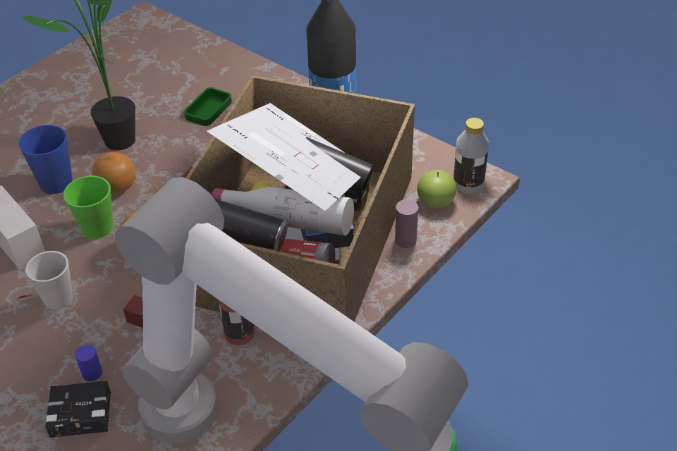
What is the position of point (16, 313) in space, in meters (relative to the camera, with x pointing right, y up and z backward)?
(-0.520, -0.143, -1.523)

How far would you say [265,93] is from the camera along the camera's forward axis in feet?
5.565

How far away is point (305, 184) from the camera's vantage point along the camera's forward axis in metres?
1.412

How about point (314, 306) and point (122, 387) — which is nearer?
point (314, 306)

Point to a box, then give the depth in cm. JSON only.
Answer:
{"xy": [78, 409], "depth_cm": 135.5}

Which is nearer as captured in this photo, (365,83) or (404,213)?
(404,213)

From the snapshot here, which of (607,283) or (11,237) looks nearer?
(11,237)

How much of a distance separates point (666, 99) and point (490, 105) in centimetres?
62.5

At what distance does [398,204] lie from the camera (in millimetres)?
1571

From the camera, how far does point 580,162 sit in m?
3.109

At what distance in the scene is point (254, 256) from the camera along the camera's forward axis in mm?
1051

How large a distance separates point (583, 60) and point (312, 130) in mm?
2079

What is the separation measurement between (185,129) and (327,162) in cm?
41.9

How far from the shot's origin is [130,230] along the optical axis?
1.027m

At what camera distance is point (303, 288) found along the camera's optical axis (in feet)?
3.421

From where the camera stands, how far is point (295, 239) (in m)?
1.485

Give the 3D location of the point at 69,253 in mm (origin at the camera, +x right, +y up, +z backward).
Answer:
(-461, -48, -1617)

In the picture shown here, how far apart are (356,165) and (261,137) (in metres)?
0.187

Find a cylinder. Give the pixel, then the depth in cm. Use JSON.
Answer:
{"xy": [406, 223], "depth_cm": 156.8}
